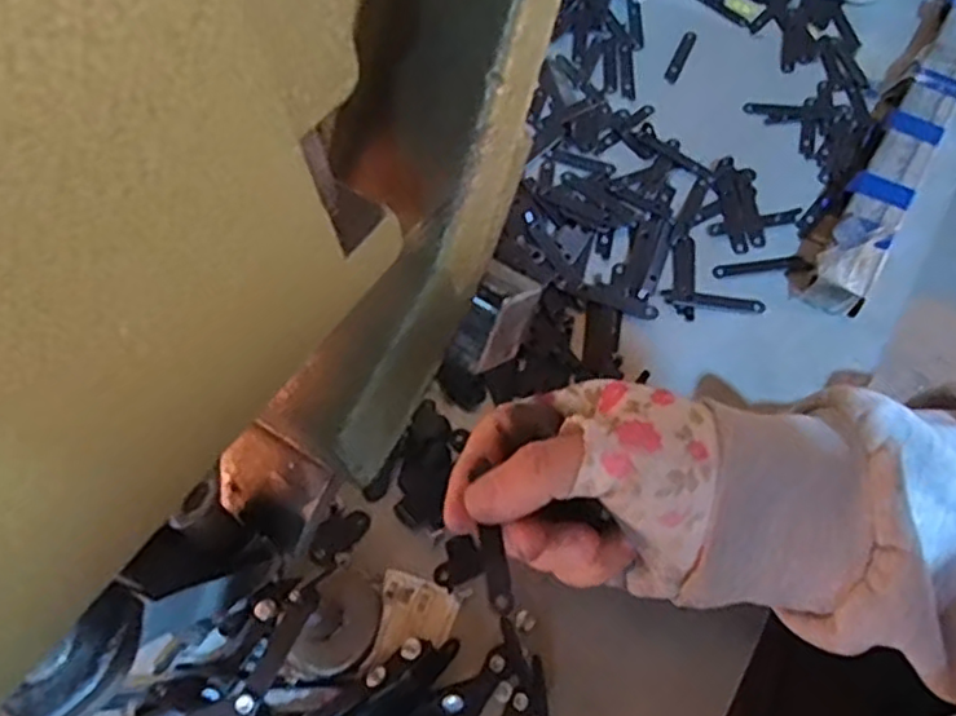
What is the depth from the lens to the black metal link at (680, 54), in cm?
51.6
